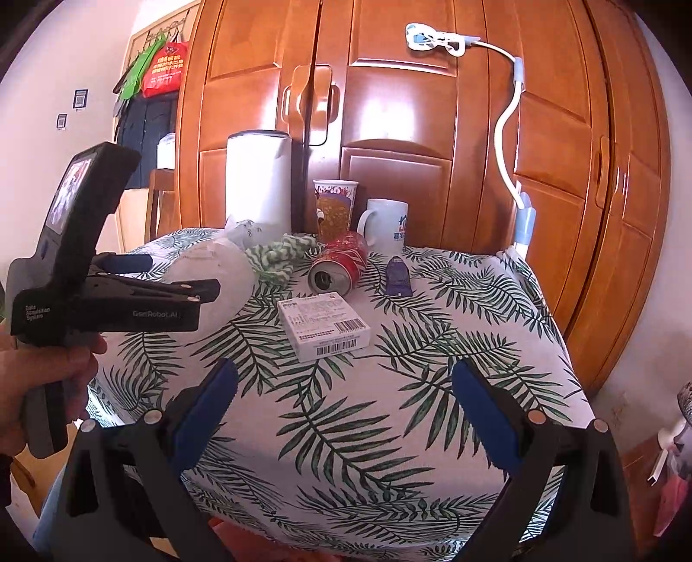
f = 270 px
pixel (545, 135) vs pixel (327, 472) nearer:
pixel (327, 472)
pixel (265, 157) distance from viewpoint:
436 millimetres
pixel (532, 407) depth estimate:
169 millimetres
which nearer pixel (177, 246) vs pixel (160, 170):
pixel (177, 246)
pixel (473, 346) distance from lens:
250 millimetres
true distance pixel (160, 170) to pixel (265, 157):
832 millimetres
